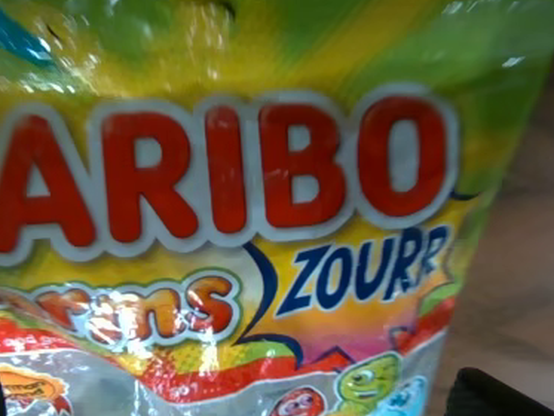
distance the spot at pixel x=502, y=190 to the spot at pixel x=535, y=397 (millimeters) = 103
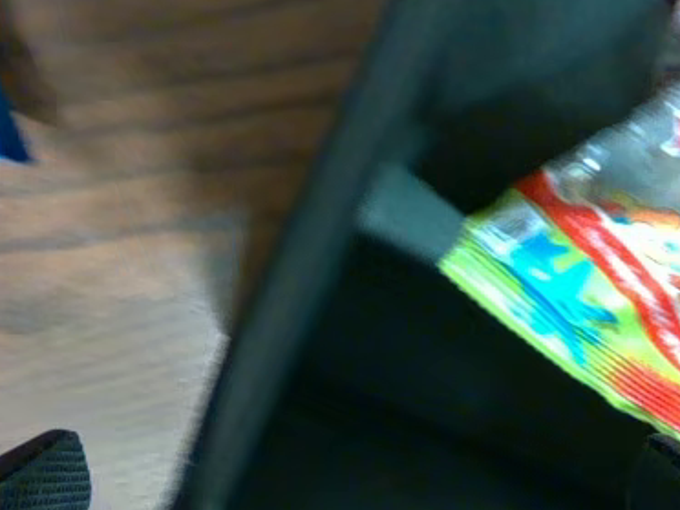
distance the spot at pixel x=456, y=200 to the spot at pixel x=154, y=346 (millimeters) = 91
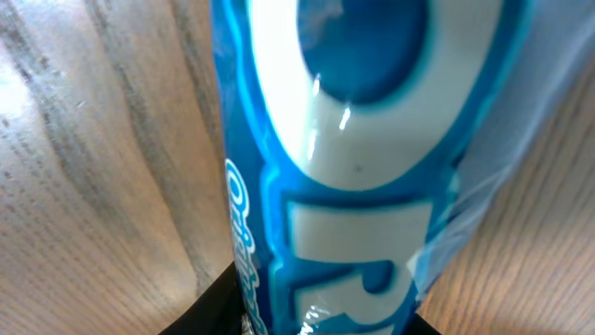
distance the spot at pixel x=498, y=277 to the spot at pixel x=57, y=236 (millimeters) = 161
